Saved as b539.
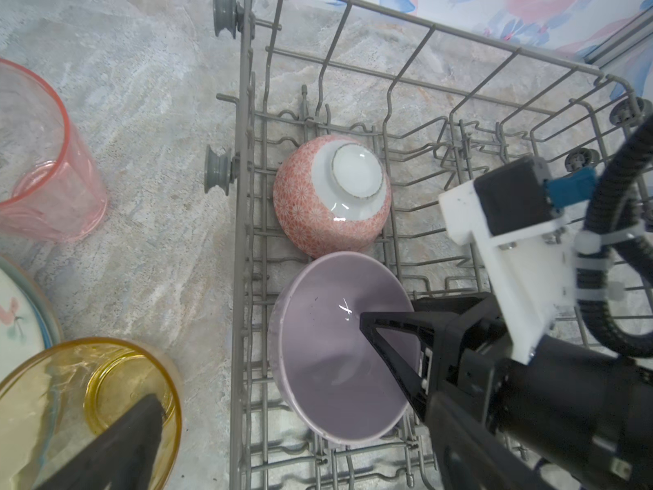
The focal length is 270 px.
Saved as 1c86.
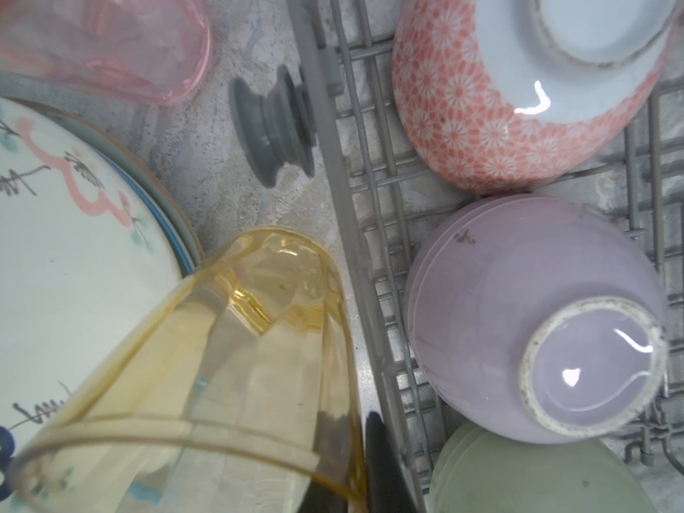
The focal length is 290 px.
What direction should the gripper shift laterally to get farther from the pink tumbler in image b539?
Right
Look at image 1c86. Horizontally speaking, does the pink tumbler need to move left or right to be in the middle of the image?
Right
